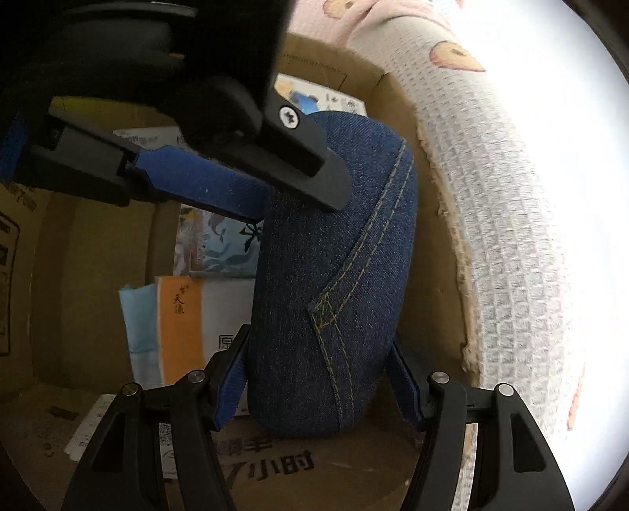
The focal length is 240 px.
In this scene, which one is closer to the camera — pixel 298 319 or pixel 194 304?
pixel 298 319

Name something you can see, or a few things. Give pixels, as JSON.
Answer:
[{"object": "glasses case", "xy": [334, 275]}]

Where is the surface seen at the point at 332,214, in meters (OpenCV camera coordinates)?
(0.006, -0.017, 0.081)

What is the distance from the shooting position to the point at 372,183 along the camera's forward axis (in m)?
0.083

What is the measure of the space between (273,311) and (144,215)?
0.220 metres

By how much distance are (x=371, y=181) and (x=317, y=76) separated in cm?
19.6

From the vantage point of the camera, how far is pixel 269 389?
0.090 meters

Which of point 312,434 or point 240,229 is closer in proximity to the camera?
point 312,434

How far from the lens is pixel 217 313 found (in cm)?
13.5

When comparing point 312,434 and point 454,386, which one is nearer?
point 454,386

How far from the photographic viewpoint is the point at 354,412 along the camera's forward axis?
9.5cm

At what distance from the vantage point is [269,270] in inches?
3.46

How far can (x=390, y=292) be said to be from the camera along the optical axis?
8.9cm

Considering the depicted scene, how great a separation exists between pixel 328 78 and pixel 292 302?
232mm

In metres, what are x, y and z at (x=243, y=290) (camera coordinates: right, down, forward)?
(-0.043, 0.015, 0.143)

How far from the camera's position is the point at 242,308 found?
14.1 centimetres

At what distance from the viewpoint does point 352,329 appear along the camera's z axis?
86mm

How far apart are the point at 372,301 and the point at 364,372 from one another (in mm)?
31
